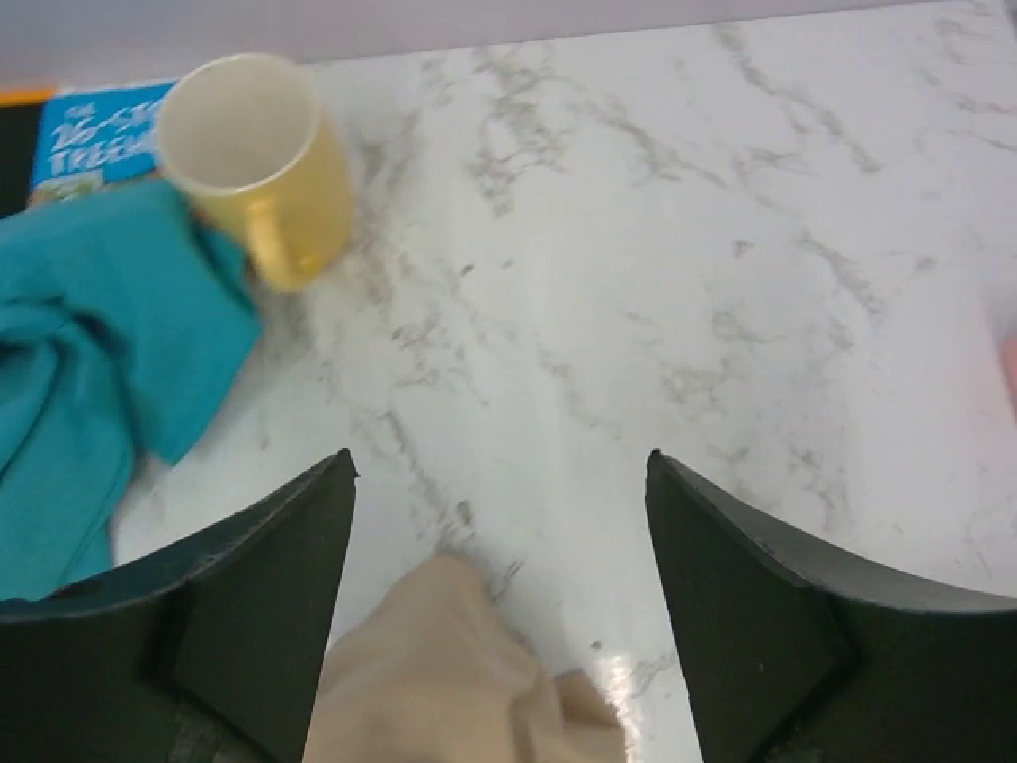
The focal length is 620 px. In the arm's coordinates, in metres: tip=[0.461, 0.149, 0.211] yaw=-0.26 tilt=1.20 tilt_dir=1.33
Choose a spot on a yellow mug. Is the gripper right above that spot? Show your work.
Yellow mug: at (262, 159)
Going straight down, the gripper lands at: (514, 541)
Offset right in the image ≈ -0.134 m
Offset up in the image ≈ 0.196 m
Image right, in the arm's axes = (cos(yaw), sin(yaw)) = (cos(-0.26), sin(-0.26)) = (0.966, -0.257)
Image up, in the arm's axes = (-sin(yaw), cos(yaw)) = (0.257, 0.966)
Move = offset right × image right + offset up × image up = -0.134 × (0.966, -0.257) + 0.196 × (0.257, 0.966) = (-0.079, 0.224) m
New position = tip + move = (0.461, 0.149) + (-0.079, 0.224) = (0.382, 0.373) m
Length of the move = √((-0.079)² + 0.224²) = 0.238 m
Lined up (within 0.02 m)? 0.238 ≥ 0.02, so no
